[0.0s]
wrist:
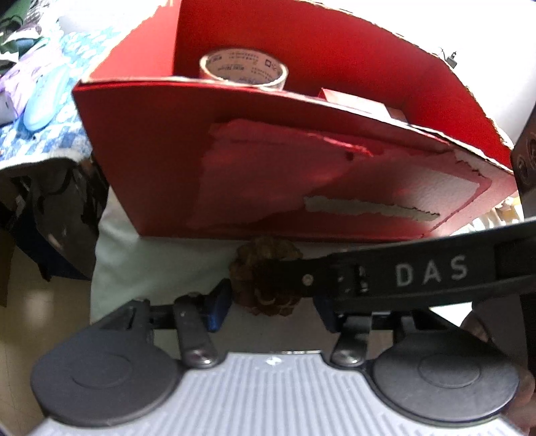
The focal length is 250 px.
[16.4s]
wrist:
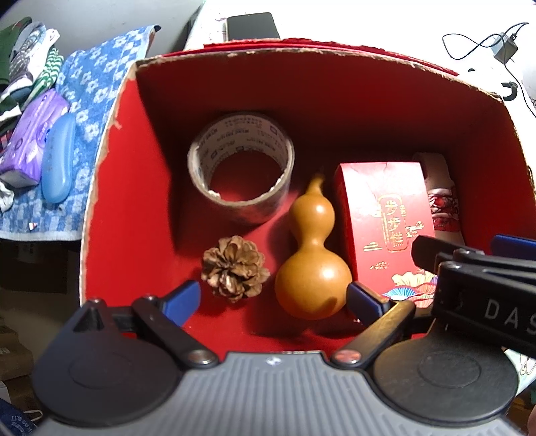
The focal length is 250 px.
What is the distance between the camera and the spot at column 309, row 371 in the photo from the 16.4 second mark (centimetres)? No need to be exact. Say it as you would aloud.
six centimetres

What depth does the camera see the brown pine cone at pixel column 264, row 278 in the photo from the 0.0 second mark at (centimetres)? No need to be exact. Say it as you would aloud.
thirteen centimetres

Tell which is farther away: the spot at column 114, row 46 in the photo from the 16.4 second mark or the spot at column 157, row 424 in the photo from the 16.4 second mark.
the spot at column 114, row 46 in the photo from the 16.4 second mark

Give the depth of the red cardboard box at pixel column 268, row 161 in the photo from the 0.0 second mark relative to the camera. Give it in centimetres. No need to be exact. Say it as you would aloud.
eleven centimetres

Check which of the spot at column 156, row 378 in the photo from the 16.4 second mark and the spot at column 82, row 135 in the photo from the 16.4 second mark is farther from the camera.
the spot at column 82, row 135 in the photo from the 16.4 second mark

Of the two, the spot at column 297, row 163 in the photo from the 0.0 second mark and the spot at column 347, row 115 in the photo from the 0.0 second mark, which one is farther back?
the spot at column 297, row 163 in the photo from the 0.0 second mark

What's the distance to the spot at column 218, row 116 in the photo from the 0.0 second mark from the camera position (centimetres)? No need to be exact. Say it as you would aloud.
eight centimetres

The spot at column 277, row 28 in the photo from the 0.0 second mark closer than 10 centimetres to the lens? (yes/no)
no

